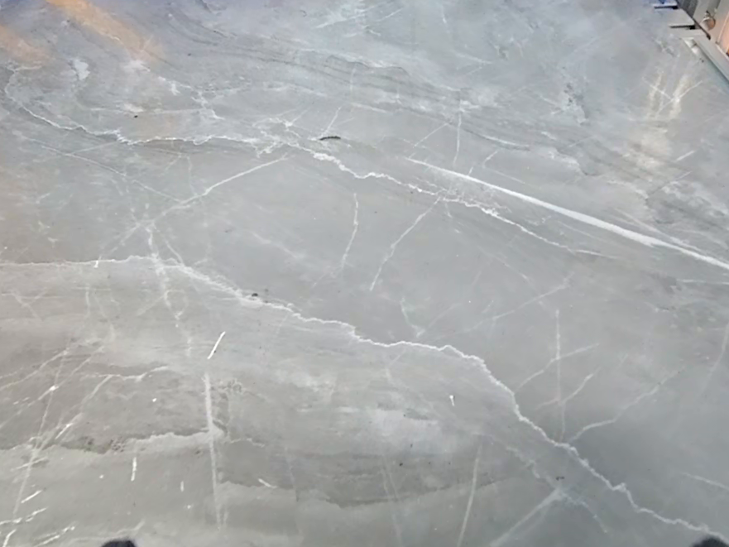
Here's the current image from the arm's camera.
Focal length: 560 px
Quick sanity check: the surface at (155, 530) more than 44 centimetres out from the camera? Write 1 for yes and 0 for no. -> 0
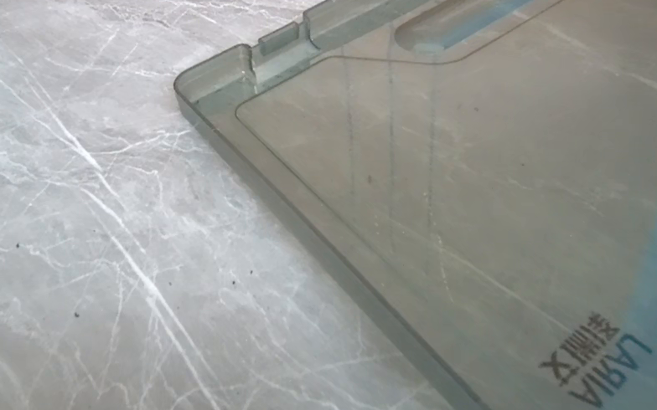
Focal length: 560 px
Quick sanity check: the surface at (205, 151) more than 15 centimetres out from the camera? Write 1 for yes and 0 for no. -> 1
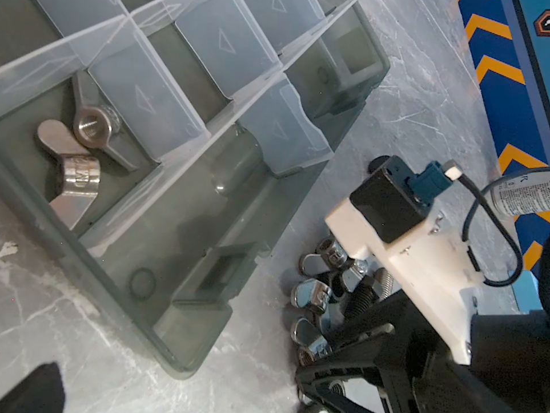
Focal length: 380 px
Quick sanity check: the surface at (173, 370) more than 21 centimetres out from the camera? Write 1 for yes and 0 for no. -> 0
